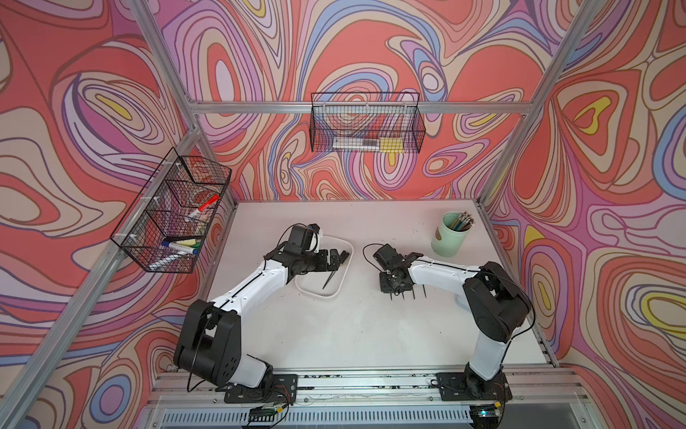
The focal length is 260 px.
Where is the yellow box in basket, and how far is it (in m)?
(386, 142), 0.926 m
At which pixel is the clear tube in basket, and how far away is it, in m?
(367, 144), 0.834 m
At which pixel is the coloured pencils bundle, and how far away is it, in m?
(463, 221), 0.916 m
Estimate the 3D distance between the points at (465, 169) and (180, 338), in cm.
115.4
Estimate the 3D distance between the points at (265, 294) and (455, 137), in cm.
91.9
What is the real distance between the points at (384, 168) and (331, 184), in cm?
24.9
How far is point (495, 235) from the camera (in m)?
1.162
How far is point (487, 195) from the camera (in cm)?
122.0
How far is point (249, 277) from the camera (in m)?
0.543
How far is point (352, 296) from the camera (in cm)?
93.5
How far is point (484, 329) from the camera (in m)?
0.516
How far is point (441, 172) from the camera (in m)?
1.158
